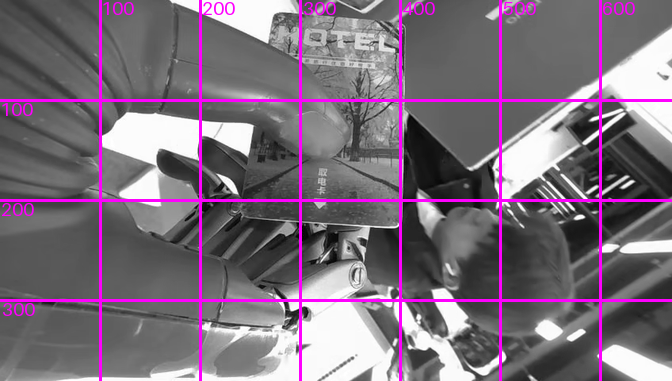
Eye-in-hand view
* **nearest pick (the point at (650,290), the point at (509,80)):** The point at (509,80).
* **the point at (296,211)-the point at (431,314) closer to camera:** The point at (296,211).
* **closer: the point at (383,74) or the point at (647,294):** The point at (383,74).
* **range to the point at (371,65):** 13.0 cm.
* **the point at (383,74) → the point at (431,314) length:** 188.5 cm.
